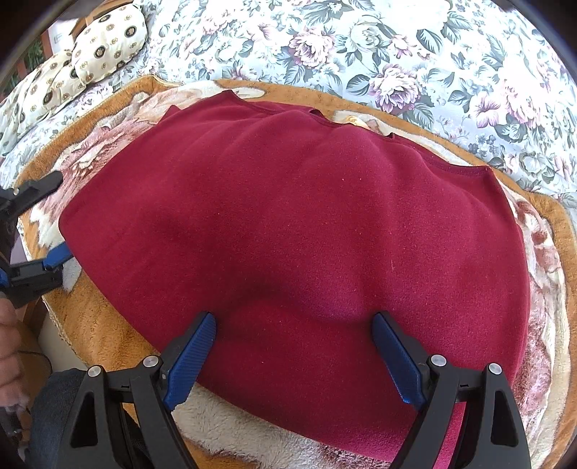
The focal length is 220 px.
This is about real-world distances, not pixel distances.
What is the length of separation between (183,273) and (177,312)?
22mm

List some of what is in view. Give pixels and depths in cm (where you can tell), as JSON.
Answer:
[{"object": "floral bedsheet", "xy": [396, 43]}, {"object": "dark red knit garment", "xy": [295, 223], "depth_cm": 11.7}, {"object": "denim knee", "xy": [54, 404]}, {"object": "plush blanket", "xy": [108, 324], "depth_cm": 11.5}]

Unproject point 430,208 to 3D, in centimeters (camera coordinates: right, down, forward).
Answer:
(9.2, -3.1, 12.3)

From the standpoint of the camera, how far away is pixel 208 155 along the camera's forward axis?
0.143m

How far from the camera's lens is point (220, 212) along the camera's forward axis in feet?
0.402

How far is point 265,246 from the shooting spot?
11.2 cm

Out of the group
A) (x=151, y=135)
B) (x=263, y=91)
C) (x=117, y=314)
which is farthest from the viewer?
(x=263, y=91)

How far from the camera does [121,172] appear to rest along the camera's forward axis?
5.74 inches

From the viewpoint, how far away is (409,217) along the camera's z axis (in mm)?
121

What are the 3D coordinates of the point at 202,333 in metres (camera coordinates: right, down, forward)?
(-0.040, 0.035, 0.092)

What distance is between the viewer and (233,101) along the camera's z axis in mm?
205

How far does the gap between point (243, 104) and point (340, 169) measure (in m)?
0.158

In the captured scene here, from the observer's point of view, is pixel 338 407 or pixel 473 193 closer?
pixel 338 407

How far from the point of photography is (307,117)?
0.175 metres

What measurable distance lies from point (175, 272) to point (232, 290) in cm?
3.8

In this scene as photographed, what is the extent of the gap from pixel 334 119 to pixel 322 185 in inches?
6.82

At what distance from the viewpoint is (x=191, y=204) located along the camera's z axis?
12.7 centimetres

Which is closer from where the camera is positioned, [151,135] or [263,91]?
[151,135]
